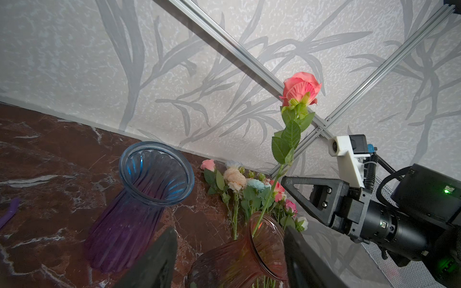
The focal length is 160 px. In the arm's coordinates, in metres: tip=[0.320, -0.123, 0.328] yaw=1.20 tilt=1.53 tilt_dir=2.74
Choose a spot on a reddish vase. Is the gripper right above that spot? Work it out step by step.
Reddish vase: pixel (249, 254)
Going straight down, the gripper lands: below the picture
Error right in the picture ≈ 0.124 m
Error up in the picture ≈ 0.078 m
Picture right, in the arm's axes = (cos(yaw), sin(yaw)) = (cos(1.20), sin(1.20)) = (0.362, 0.932)
Picture up, in the arm's axes = (-sin(yaw), cos(yaw)) = (-0.932, 0.362)
Move = error right · picture right + error up · picture up = 0.124 · (0.362, 0.932) + 0.078 · (-0.932, 0.362) = (-0.028, 0.144) m
Target = tip + move = (0.320, -0.123) + (-0.028, 0.144) = (0.292, 0.021) m
Distance to move = √((-0.028)² + 0.144²) = 0.147 m
Lined up (within 0.02 m)? 0.147 ≥ 0.02, so no
